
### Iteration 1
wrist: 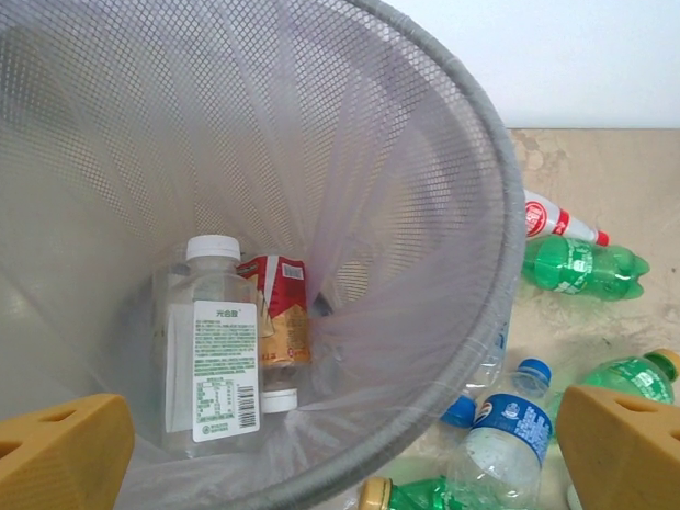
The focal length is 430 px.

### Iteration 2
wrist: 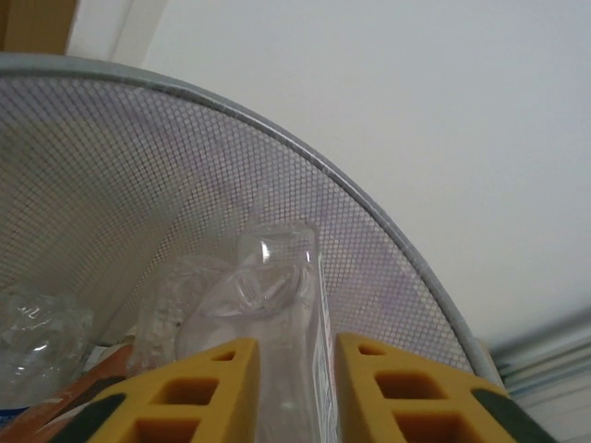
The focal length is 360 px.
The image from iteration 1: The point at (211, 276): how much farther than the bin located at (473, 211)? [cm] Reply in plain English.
Along the optical axis, the point at (211, 276) is offset behind the bin located at (473, 211) by 12.0 cm.

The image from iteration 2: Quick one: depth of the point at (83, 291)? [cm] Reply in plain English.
The estimated depth of the point at (83, 291) from the camera is 21.0 cm.

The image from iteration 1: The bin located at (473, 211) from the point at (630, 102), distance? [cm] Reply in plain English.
Between the bin located at (473, 211) and the point at (630, 102), the distance is 61.9 cm.

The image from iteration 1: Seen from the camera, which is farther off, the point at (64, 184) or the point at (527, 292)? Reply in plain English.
Given the point at (64, 184) and the point at (527, 292), the farther one from the lens is the point at (527, 292).

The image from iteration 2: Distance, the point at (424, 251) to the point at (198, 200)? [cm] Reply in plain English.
distance from the point at (424, 251) to the point at (198, 200) is roughly 46.4 cm

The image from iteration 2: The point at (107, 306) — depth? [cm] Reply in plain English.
Judging by eye, the point at (107, 306) is 22.6 cm from the camera.

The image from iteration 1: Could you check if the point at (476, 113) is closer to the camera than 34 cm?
Yes.

